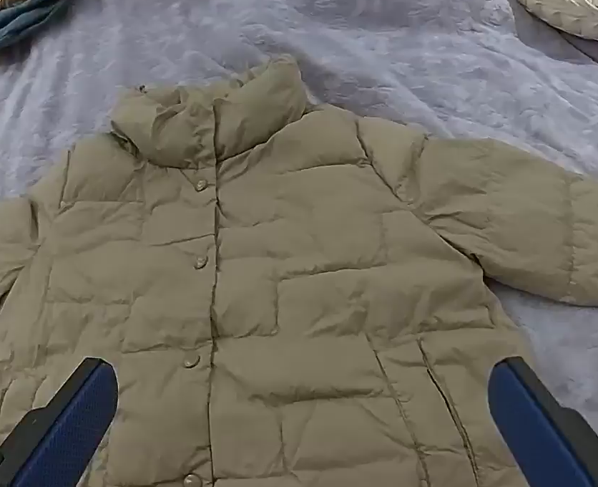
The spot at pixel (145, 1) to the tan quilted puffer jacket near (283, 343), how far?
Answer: 67.8 cm.
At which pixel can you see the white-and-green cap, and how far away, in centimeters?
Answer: Not visible.
